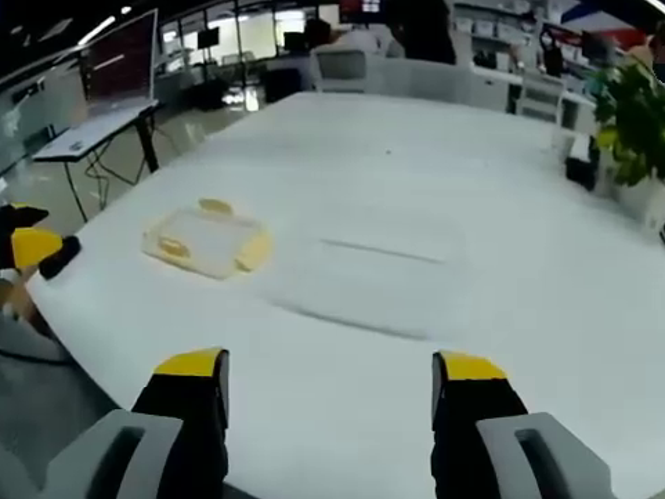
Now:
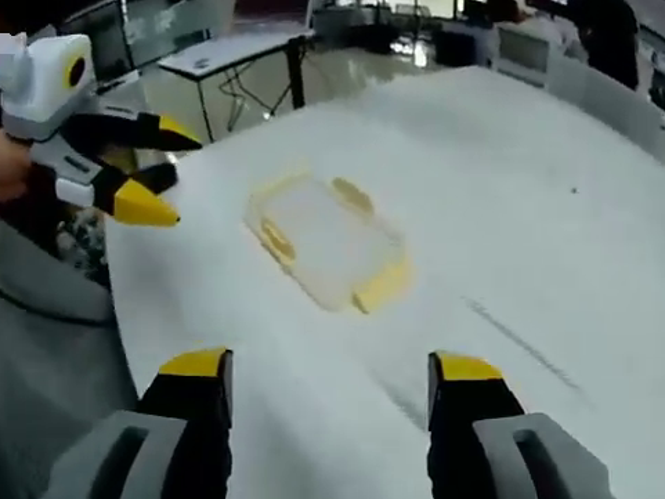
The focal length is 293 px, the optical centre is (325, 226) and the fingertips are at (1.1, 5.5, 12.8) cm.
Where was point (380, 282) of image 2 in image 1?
[252, 247]
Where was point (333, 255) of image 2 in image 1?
[215, 247]
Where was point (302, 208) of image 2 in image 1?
[183, 229]
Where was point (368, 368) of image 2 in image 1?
[264, 300]
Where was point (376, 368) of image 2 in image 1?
[269, 297]
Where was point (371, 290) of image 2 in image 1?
[248, 254]
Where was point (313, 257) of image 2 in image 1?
[201, 254]
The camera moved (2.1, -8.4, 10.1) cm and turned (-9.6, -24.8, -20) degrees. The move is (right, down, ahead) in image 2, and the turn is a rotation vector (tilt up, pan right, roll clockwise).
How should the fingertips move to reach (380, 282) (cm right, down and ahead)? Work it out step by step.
Same point in image 1: (252, 247)
Lens distortion: small
With the camera's turn undone = (252, 247) rotated by (9.6, 24.8, 20) degrees = (385, 194)
Parallax in y = 194 - 282 = -88 px
Pixels from centre = 194 - 226 = -32 px
Depth = (focal length * move down - pixels from centre * move ahead) / parallax = (293 * (-8.4) - (-32) * 10.1) / (-88) = (-2461.2 - (-323.2)) / (-88) = -2138 / (-88) = 24.3 cm
Right of the camera ≈ 4.7 cm
Down from the camera ≈ 4.8 cm
Offset = (right, down, depth) - fingertips = (4.7, 4.8, 24.3) - (1.1, 5.5, 12.8) = (3.6, -0.7, 11.5) cm
Between the fingers? no
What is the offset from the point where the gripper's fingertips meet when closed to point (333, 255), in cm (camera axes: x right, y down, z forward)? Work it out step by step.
Same point in image 1: (215, 247)
Lens distortion: small
With the camera's turn undone = (215, 247) rotated by (9.6, 24.8, 20) degrees = (352, 183)
Parallax in y = 183 - 255 = -72 px
Pixels from centre = 183 - 226 = -43 px
Depth = (focal length * move down - pixels from centre * move ahead) / parallax = (293 * (-8.4) - (-43) * 10.1) / (-72) = (-2461.2 - (-434.3)) / (-72) = -2026.9 / (-72) = 28.2 cm
Right of the camera = (x - centre x) * depth / focal length = (333 - 325) * 28.2 / 293 = 0.8 cm
Down from the camera = (y - centre y) * depth / focal length = (255 - 226) * 28.2 / 293 = 2.8 cm
Offset = (right, down, depth) - fingertips = (0.8, 2.8, 28.2) - (1.1, 5.5, 12.8) = (-0.3, -2.7, 15.4) cm
Between the fingers? no
